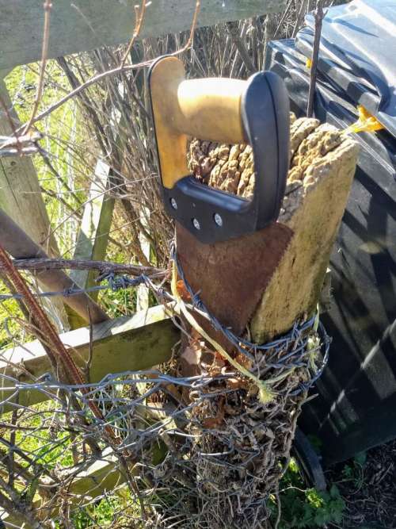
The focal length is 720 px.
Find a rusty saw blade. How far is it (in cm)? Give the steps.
Position in the image: (232, 270)
Opposite edges: (192, 288), (292, 234)
Span in pixels = sqrt((292 - 192)^2 + (288 - 234)^2) = 114 px
Physical span: about 12.2 cm
Distance = focal length * physical span / span in pixels = 720 * 12.2 / 114 = 77.1 cm
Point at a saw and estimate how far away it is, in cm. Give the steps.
Position in the image: (211, 213)
Opposite edges: (211, 80), (241, 330)
Span in pixels = sqrt((241 - 211)^2 + (330 - 80)^2) = 252 px
Physical span: about 24.1 cm
Distance = focal length * physical span / span in pixels = 720 * 24.1 / 252 = 68.9 cm
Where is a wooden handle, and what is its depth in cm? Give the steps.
Position in the image: (191, 114)
Opposite edges: (169, 187), (202, 79)
Span in pixels = sqrt((202 - 169)^2 + (187 - 79)^2) = 113 px
Physical span: about 10.6 cm
Distance = focal length * physical span / span in pixels = 720 * 10.6 / 113 = 67.5 cm
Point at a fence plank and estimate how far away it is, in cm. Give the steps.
Position in the image: (93, 228)
Opposite edges: (90, 296), (104, 162)
Span in pixels = sqrt((104 - 90)^2 + (296 - 162)^2) = 135 px
Physical span: about 26.6 cm
Distance = focal length * physical span / span in pixels = 720 * 26.6 / 135 = 141.9 cm
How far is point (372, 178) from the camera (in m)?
1.057
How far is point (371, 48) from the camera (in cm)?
110.5
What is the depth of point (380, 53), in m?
1.093
